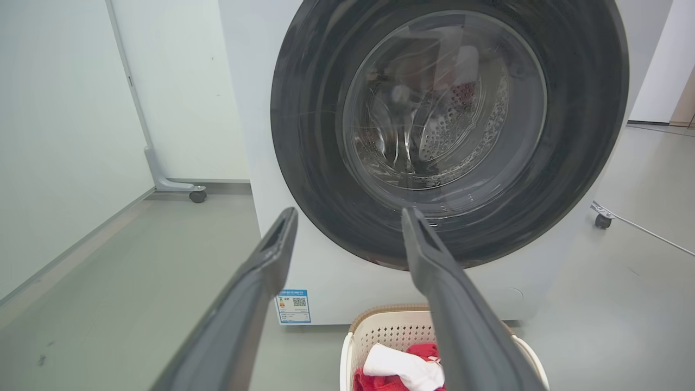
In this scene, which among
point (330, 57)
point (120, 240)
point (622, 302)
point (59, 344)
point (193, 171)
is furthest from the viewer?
point (193, 171)

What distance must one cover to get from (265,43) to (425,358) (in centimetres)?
59.1

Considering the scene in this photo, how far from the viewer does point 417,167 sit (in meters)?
0.47

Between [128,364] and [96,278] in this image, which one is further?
[96,278]

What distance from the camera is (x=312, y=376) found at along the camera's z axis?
1.797ft

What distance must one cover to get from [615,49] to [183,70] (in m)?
1.20

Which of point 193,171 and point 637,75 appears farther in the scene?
point 193,171

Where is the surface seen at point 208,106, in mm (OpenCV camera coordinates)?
(-563, -403, 1054)

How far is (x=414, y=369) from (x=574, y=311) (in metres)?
0.56

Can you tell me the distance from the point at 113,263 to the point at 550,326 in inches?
50.23

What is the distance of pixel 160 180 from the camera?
1201mm

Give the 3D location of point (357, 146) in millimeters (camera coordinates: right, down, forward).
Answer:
(15, -96, 430)

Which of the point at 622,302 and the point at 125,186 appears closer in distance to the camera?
the point at 622,302

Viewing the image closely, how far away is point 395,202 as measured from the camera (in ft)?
1.53

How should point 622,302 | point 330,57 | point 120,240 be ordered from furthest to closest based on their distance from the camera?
point 120,240 > point 622,302 > point 330,57

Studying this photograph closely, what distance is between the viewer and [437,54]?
1.196 feet

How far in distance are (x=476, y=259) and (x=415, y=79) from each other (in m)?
0.33

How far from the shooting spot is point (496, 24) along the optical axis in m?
0.33

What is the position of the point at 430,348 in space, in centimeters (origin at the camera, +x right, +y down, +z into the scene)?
(16.4, 28.5, 52.5)

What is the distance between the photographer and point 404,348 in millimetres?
548

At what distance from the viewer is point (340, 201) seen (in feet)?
1.44

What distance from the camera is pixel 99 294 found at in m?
0.70

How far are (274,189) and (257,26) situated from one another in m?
0.23
